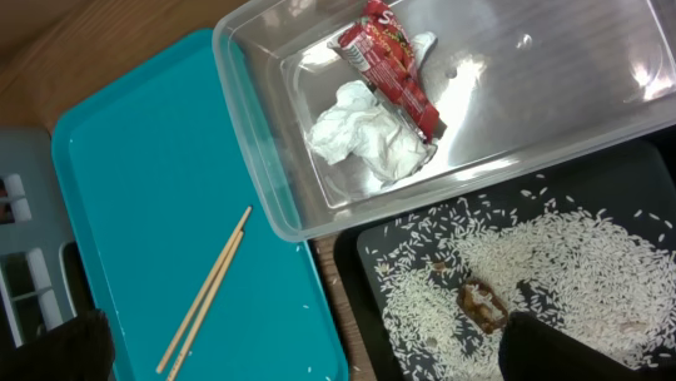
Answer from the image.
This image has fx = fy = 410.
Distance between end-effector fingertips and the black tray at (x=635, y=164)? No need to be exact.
about 33 centimeters

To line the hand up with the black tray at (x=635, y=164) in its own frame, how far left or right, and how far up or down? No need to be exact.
right: 25 centimeters; down: 4 centimeters

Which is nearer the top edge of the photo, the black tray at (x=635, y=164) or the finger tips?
the black tray at (x=635, y=164)

